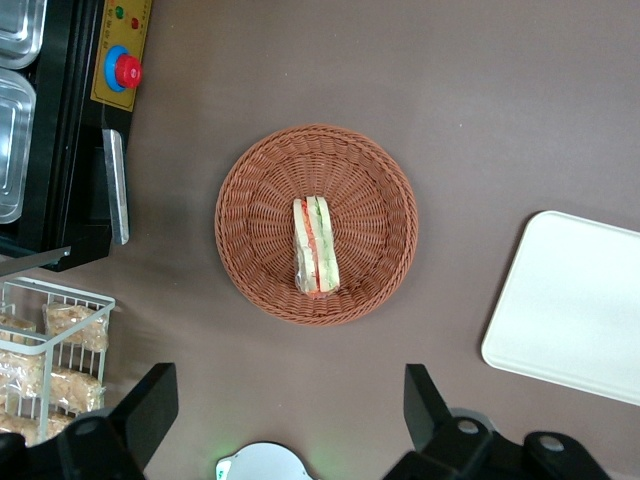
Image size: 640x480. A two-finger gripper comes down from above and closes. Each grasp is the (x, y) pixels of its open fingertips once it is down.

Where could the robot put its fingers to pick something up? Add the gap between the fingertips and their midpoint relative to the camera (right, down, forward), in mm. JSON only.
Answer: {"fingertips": [[287, 249], [341, 244]], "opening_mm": 79, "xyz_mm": [-12, 3, 567]}

